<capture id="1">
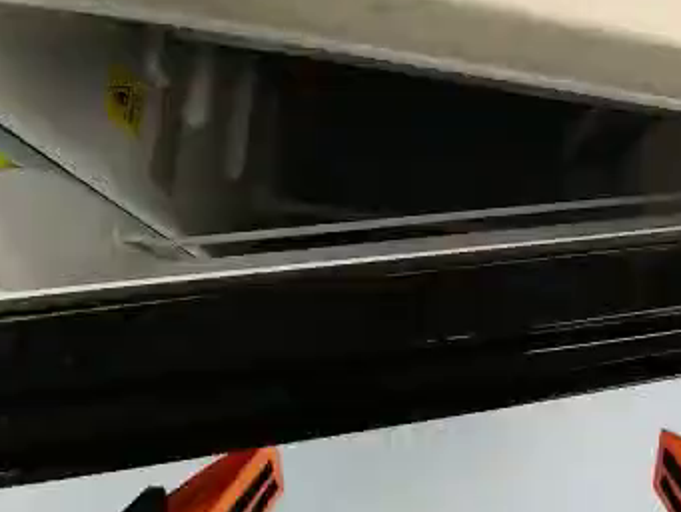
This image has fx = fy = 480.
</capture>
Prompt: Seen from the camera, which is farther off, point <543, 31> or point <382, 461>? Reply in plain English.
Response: I think point <382, 461>.

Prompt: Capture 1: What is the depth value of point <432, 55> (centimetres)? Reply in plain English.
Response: Point <432, 55> sits about 14.2 centimetres away.

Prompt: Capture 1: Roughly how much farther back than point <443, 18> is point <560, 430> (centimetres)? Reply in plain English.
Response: Just about 67.9 centimetres.

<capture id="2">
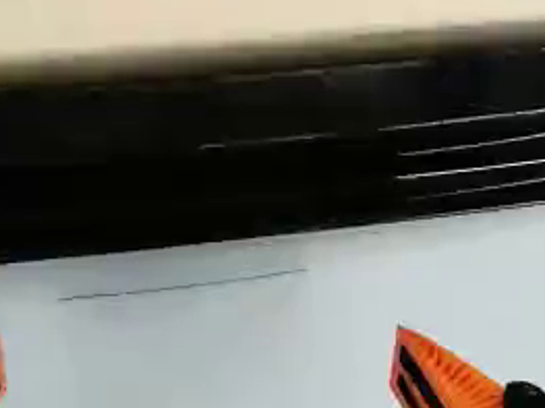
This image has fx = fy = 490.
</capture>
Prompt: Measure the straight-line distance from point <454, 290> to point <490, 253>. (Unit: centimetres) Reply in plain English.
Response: Somewhere around 10.2 centimetres.

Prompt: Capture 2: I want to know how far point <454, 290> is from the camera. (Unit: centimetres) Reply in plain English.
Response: 98.5 centimetres from the camera.

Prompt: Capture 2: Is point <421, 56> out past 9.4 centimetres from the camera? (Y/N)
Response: Y

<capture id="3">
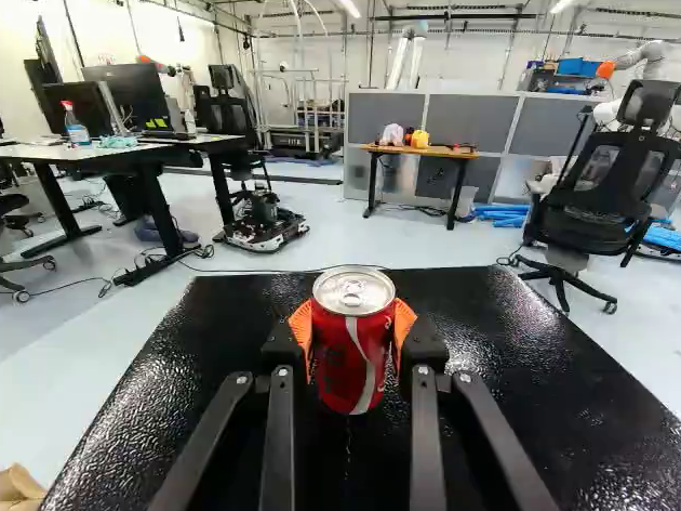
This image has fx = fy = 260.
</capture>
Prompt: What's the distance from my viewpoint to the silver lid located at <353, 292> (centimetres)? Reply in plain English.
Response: It's roughly 16.3 centimetres from the lens.

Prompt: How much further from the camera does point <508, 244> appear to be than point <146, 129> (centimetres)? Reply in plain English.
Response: 50.0 centimetres behind.

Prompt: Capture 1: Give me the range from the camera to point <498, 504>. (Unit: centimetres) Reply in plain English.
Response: Point <498, 504> sits about 78.6 centimetres away.

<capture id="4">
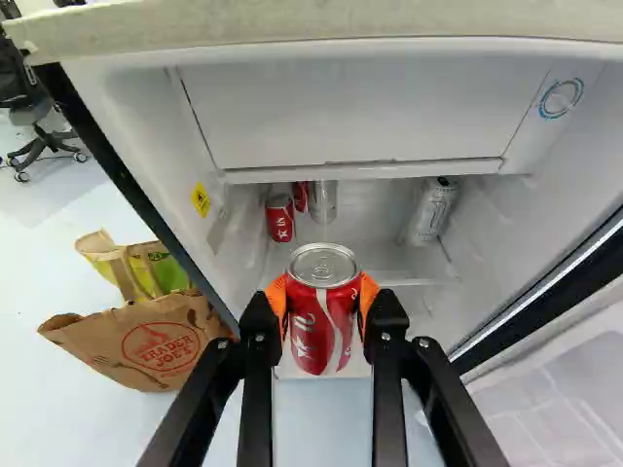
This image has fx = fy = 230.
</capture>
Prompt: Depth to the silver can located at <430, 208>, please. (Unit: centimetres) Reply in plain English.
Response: I'd estimate 43.1 centimetres.

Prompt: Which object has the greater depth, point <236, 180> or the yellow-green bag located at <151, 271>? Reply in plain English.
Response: The farther one is the yellow-green bag located at <151, 271>.

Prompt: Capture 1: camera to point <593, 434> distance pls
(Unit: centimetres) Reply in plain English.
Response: It's 80.4 centimetres away.

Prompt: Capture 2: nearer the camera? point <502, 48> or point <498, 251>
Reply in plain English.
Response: Point <502, 48>, by the look of it.

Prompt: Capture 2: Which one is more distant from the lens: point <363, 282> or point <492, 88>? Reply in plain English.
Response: point <363, 282>

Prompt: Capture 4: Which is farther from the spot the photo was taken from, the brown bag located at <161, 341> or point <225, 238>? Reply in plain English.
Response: The brown bag located at <161, 341>.

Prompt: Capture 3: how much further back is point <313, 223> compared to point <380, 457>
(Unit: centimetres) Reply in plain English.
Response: Around 245.4 centimetres, I think.

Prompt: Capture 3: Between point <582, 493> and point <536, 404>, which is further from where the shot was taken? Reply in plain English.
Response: My answer is point <536, 404>.

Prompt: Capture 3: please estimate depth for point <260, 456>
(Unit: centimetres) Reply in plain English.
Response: 17.4 centimetres from the camera.

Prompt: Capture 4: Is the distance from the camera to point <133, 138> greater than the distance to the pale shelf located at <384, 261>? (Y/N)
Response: N

